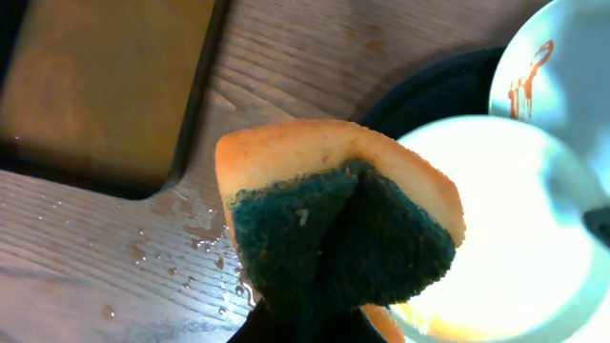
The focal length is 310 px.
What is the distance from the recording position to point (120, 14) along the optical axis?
278 millimetres

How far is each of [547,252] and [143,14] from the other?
1.330ft

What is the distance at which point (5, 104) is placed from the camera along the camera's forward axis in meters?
0.270

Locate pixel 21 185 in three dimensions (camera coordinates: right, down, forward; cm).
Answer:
(-25.1, 1.2, 26.8)

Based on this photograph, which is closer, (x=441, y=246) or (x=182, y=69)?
(x=441, y=246)

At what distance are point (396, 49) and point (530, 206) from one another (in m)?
0.177

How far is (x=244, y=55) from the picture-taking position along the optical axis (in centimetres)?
28.1

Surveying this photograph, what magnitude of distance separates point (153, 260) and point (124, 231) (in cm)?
3.7

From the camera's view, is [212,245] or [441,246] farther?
[212,245]

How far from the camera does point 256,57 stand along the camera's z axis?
281 millimetres

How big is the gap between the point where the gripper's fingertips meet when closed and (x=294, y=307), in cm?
3.5

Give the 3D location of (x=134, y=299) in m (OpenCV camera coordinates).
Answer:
(-0.149, 0.110, 0.265)

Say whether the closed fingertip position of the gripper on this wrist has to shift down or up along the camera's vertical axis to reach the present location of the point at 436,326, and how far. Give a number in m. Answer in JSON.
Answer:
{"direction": "down", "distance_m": 0.094}

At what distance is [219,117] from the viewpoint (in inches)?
10.89

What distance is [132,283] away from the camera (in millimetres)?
266

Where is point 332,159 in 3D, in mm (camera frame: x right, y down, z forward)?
(5, -3, 65)

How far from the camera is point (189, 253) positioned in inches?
10.57

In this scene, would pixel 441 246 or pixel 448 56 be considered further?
pixel 448 56

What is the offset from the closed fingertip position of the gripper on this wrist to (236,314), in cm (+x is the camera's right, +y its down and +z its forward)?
(-6.0, 9.0, 17.1)

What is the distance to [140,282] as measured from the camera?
0.872ft

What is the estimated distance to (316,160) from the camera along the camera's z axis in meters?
0.065

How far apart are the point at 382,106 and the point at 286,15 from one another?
12.3 cm

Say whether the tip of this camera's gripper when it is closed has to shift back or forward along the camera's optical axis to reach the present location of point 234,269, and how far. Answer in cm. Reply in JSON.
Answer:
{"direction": "forward", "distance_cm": 17.4}

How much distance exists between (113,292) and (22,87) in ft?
0.650

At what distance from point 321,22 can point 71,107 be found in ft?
0.778
